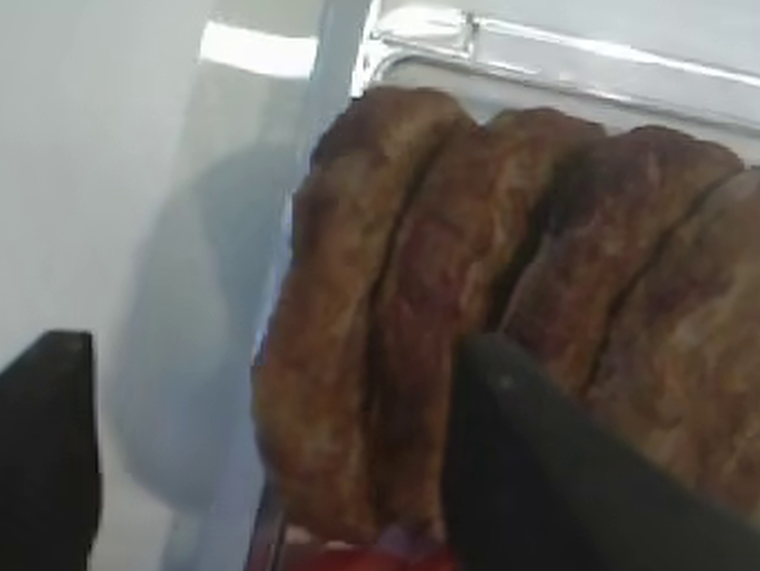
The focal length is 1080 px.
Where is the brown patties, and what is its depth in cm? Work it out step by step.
Pixel: (564, 293)
Endpoints: (547, 200), (645, 270)
Apparent size = √((645 - 547)² + (270 - 200)²) = 120 px
Actual size ≈ 2.3 cm
Depth = focal length × actual size / apparent size = 1080 × 2.3 / 120 = 20.7 cm
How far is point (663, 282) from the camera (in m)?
0.204
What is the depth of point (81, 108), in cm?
25.9
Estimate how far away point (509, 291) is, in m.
0.199
